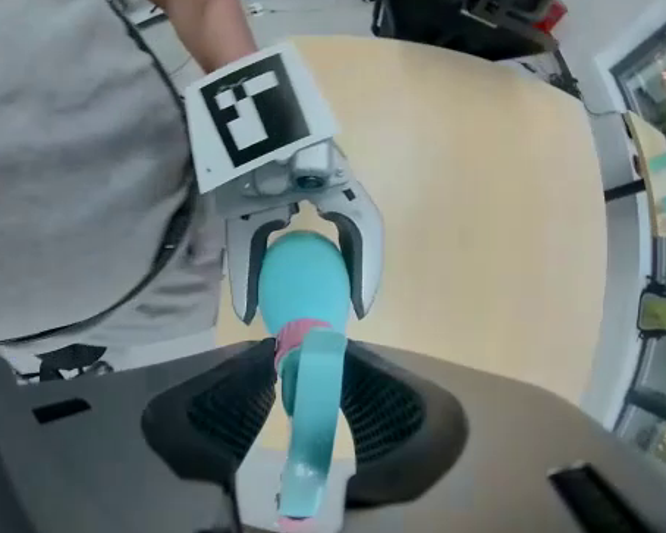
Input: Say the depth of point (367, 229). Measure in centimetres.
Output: The camera is 17.7 centimetres from point (367, 229).
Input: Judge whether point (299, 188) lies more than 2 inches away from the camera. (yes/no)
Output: Yes.
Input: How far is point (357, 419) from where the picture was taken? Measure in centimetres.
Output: I'd say 9.6 centimetres.
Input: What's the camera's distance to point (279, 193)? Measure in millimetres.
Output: I'd estimate 151 millimetres.
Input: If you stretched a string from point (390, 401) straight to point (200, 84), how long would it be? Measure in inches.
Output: My estimate is 7.8 inches.
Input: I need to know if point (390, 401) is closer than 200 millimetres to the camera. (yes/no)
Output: Yes.
